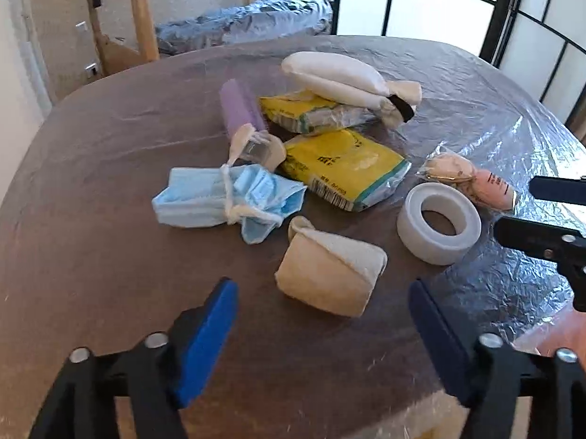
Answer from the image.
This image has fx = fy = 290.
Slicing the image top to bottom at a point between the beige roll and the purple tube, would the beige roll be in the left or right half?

right

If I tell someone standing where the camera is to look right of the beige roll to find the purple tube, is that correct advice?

no

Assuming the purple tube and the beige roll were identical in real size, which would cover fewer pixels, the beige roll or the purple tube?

the purple tube

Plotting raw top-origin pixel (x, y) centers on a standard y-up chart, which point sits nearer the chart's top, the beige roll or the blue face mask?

the beige roll

